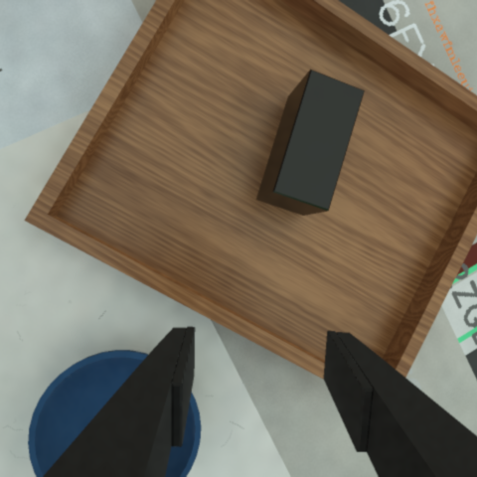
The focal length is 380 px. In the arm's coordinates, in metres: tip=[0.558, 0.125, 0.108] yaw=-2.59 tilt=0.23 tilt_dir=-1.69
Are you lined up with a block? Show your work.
Block: pixel (310, 144)
Spot straight below the gripper: (215, 295)
Offset right in the image ≈ 0.039 m
Offset up in the image ≈ 0.079 m
Image right, in the arm's axes = (cos(yaw), sin(yaw)) = (cos(-2.59), sin(-2.59)) = (-0.852, -0.524)
Image up, in the arm's axes = (-sin(yaw), cos(yaw)) = (0.524, -0.852)
Move = offset right * image right + offset up * image up = 0.039 * (-0.852, -0.524) + 0.079 * (0.524, -0.852) = (0.008, -0.088) m
Goal = tip + move = (0.558, 0.125) + (0.008, -0.088) = (0.566, 0.037) m
Distance to move = sqrt(0.008^2 + (-0.088)^2) = 0.088 m
Lined up (within 0.02 m)? 0.088 >= 0.02, so no
